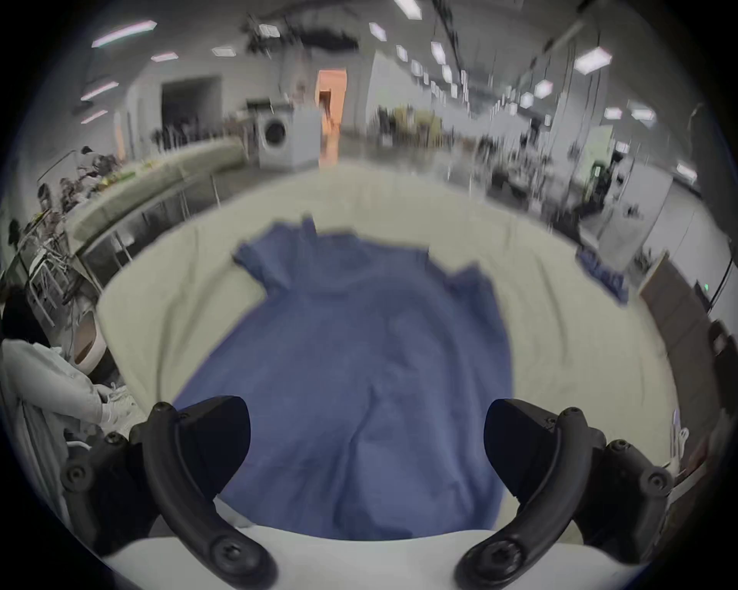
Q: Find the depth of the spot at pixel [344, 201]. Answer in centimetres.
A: 47.1
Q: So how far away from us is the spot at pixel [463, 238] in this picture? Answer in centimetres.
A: 43.6
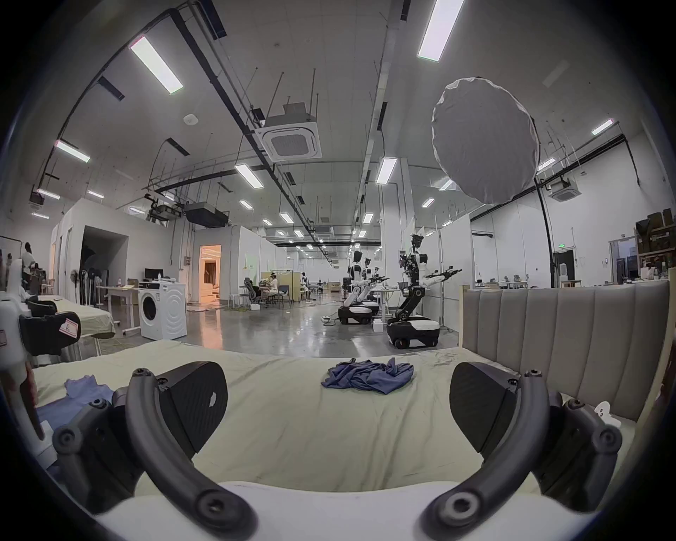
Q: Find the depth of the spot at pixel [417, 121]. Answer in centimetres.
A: 419.7
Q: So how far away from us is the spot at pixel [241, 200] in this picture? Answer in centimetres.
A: 765.0
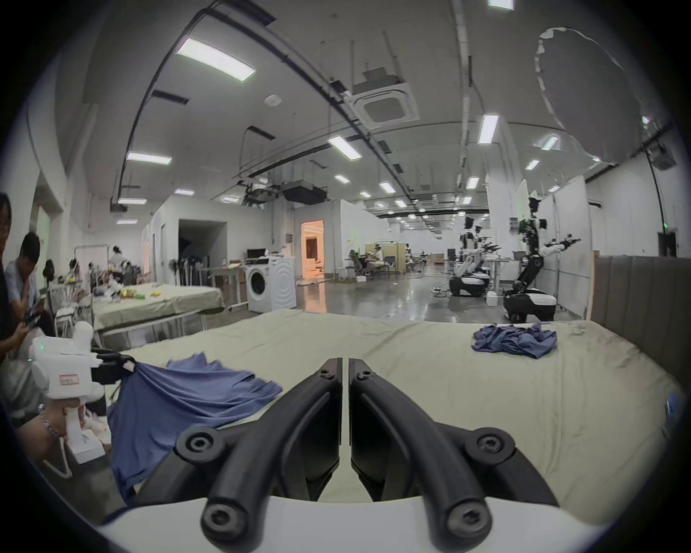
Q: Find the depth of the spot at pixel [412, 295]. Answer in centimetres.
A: 418.6
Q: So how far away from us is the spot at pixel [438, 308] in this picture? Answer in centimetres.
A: 308.1
